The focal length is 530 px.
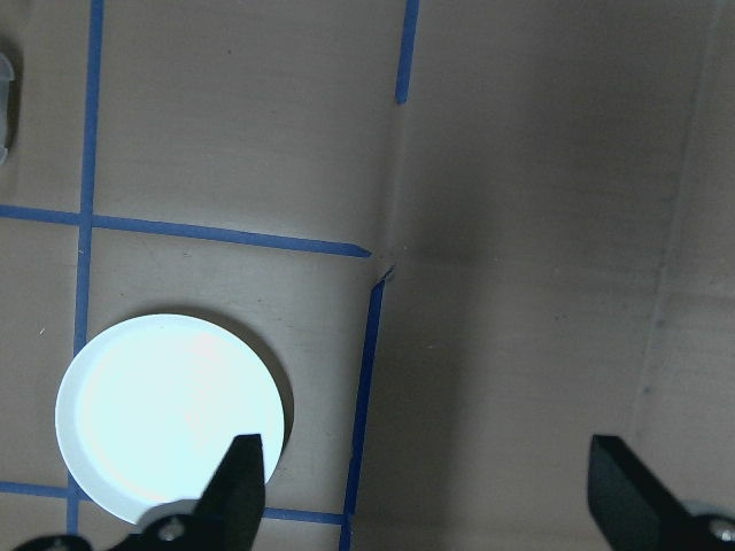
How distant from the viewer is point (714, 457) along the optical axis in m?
0.460

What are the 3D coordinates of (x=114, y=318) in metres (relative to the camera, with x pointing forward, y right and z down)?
(0.435, -0.211, 0.035)

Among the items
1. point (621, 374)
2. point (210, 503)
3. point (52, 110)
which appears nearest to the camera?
point (210, 503)

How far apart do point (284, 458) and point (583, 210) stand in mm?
324

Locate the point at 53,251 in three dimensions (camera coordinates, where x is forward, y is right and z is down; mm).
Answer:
(427, -257, -19)

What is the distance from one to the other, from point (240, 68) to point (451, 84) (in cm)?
16.4

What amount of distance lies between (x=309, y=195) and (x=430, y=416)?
210 mm

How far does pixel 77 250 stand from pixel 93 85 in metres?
0.130

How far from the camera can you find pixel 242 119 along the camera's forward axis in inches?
16.37

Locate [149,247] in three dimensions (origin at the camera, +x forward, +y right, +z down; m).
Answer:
(0.428, -0.179, -0.023)

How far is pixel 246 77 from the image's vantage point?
41.1 centimetres

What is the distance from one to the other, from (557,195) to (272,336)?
0.849 ft

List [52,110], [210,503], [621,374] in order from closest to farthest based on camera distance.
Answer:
[210,503]
[52,110]
[621,374]

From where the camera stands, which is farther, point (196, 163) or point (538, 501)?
point (538, 501)

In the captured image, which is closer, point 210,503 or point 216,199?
point 210,503

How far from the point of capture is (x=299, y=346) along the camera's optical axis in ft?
1.446

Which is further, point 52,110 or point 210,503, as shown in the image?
point 52,110

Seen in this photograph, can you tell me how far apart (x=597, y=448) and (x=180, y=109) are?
0.389 m

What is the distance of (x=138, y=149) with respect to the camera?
41.7 cm

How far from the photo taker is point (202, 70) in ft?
1.345

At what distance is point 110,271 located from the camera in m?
0.430

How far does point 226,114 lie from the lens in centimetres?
41.5

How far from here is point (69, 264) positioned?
16.87 inches
